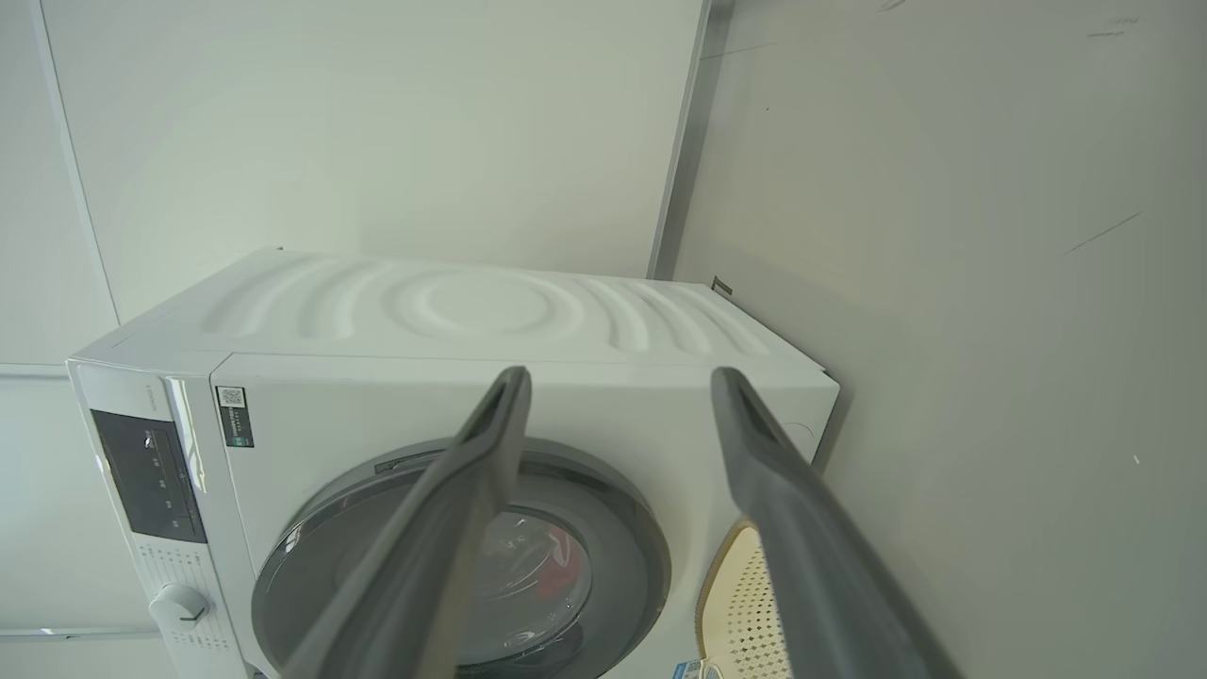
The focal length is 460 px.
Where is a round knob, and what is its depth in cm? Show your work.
Location: (177, 604)
Edge pixels: (158, 593), (197, 622)
Span in pixels = sqrt((197 - 158)^2 + (622 - 593)^2) = 49 px
Actual span: about 5.0 cm
Distance from the camera = focal length * actual span / span in pixels = 460 * 5.0 / 49 = 46.9 cm
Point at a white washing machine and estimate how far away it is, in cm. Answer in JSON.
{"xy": [278, 394], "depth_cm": 40.4}
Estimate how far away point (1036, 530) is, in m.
0.339
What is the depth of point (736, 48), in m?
0.808
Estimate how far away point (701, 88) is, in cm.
90.5
